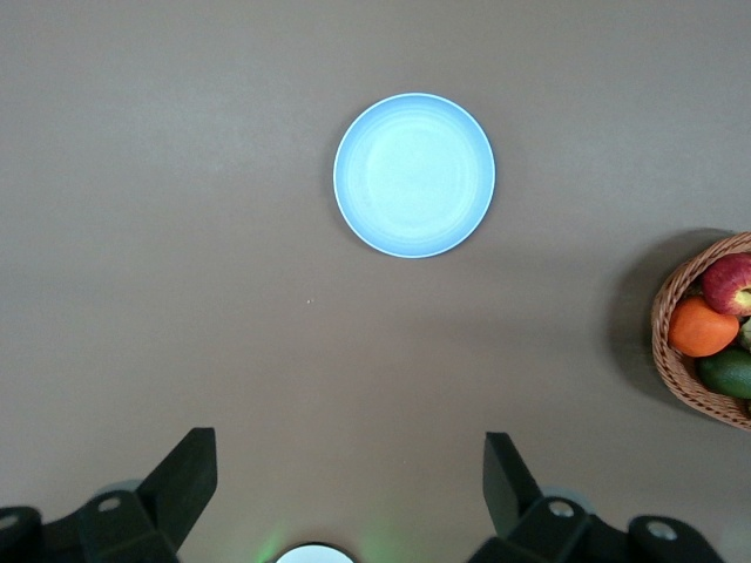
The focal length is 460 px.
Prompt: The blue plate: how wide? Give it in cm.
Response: My estimate is 20.1 centimeters.

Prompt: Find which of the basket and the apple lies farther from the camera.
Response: The basket lies farther out.

